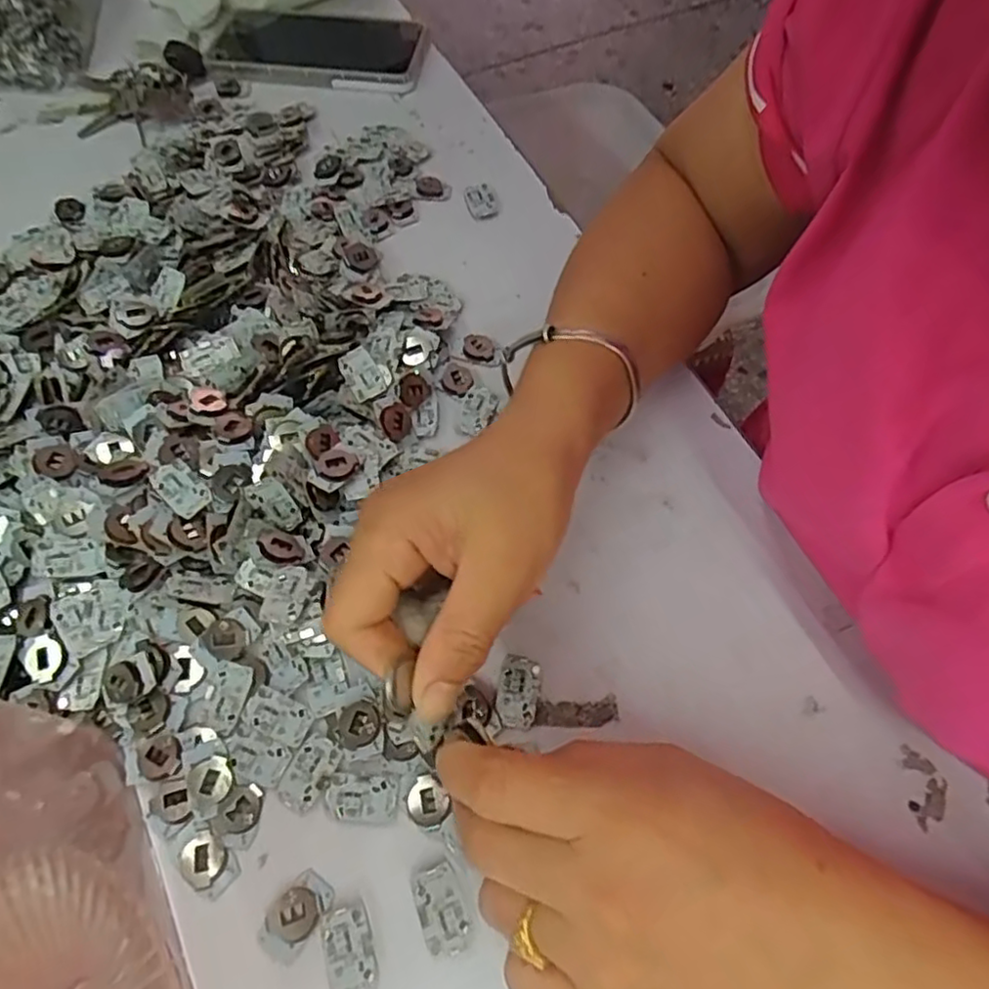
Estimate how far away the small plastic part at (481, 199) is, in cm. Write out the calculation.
Opposite edges: (476, 184), (486, 220)
Real span ≈ 2.5 cm
Span in the image = sqrt((486 - 476)^2 + (220 - 184)^2) = 37 px
Focal length ≈ 660 px
Distance from the camera = focal length * real span / span in the image = 660 * 2.5 / 37 = 44.6 cm
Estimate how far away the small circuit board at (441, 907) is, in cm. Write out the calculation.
Opposite edges: (429, 863), (455, 954)
Real span ≈ 3.7 cm
Span in the image = sqrt((455 - 429)^2 + (954 - 863)^2) = 95 px
Distance from the camera = focal length * real span / span in the image = 660 * 3.7 / 95 = 25.7 cm
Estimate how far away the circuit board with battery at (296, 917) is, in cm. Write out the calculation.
Opposite edges: (320, 876), (267, 953)
Real span ≈ 3.7 cm
Span in the image = sqrt((320 - 267)^2 + (953 - 876)^2) = 93 px
Distance from the camera = focal length * real span / span in the image = 660 * 3.7 / 93 = 26.3 cm
